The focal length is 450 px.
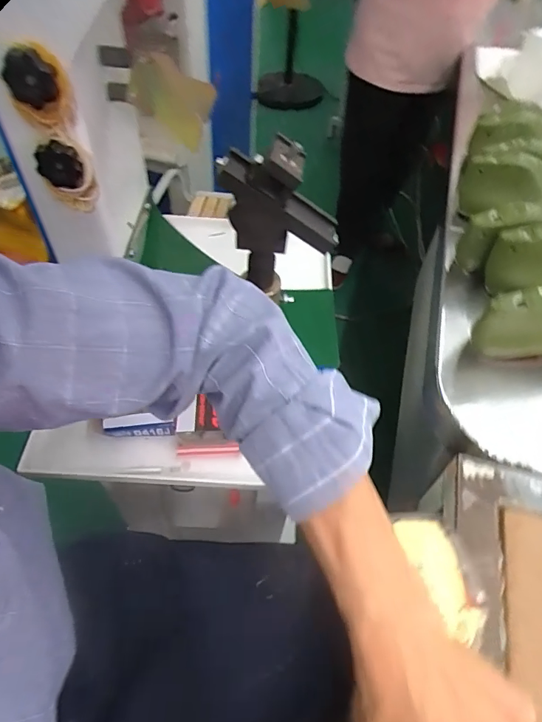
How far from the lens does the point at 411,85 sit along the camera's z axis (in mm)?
1210

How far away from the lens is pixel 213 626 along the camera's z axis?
49.7cm

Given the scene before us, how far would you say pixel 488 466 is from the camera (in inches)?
18.44

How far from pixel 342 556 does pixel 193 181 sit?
129.8 centimetres

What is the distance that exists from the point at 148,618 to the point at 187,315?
0.382 meters

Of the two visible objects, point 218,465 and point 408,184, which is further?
point 408,184

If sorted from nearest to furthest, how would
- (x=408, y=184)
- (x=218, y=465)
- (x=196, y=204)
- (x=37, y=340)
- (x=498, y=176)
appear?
(x=37, y=340), (x=218, y=465), (x=498, y=176), (x=196, y=204), (x=408, y=184)

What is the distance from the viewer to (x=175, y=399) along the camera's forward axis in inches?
11.51

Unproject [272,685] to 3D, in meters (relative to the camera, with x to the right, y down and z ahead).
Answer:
(0.002, 0.356, 0.498)

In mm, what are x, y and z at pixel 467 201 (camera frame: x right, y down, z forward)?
(309, -252, 714)

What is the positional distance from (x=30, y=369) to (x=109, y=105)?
1.072ft

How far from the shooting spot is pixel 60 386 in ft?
0.763

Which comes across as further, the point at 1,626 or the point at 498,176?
the point at 498,176

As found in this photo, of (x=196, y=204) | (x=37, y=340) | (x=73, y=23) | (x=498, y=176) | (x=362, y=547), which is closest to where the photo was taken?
(x=37, y=340)

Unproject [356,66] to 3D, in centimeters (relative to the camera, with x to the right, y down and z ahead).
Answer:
(21.9, -75.6, 116.2)

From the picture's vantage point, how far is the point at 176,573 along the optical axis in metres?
0.520

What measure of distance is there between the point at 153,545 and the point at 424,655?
0.371m

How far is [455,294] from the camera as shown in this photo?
68.1cm

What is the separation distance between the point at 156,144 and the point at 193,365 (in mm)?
1198

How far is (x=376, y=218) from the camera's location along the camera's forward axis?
164.1 cm

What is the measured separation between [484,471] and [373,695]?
28.6 centimetres

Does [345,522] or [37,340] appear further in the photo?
[345,522]

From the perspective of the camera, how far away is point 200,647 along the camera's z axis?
484 millimetres
